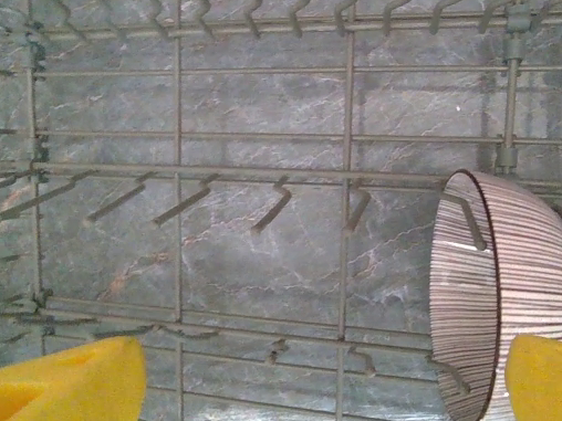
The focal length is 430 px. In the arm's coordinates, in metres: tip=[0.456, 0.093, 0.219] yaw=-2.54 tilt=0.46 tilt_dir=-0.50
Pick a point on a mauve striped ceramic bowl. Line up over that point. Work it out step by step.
Mauve striped ceramic bowl: at (507, 297)
Going straight down, the gripper lands at: (389, 233)
Offset right in the picture ≈ 0.048 m
Offset up in the picture ≈ -0.001 m
Picture right, in the arm's axes = (cos(yaw), sin(yaw)) = (cos(-2.54), sin(-2.54)) = (-0.824, -0.566)
Picture up, in the arm's axes = (-sin(yaw), cos(yaw)) = (0.566, -0.824)
Move = offset right * picture right + offset up * picture up = 0.048 * (-0.824, -0.566) + (-0.001) * (0.566, -0.824) = (-0.040, -0.026) m
Goal = tip + move = (0.456, 0.093) + (-0.040, -0.026) = (0.416, 0.067) m
Length of the move = sqrt((-0.040)^2 + (-0.026)^2) = 0.048 m
Already lined up (within 0.02 m)? 0.048 >= 0.02, so no
